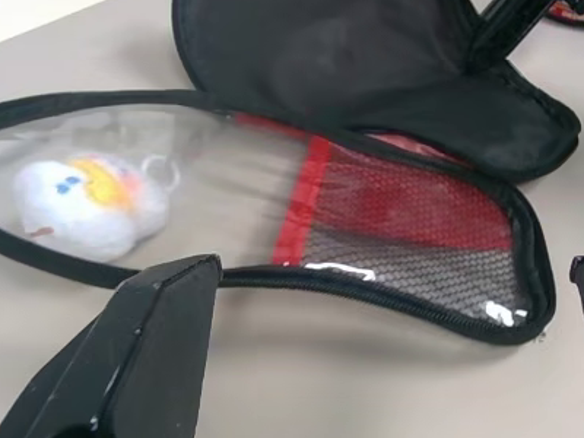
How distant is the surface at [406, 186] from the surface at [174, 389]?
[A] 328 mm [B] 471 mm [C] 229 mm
C

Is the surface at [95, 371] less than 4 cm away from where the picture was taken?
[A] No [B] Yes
A

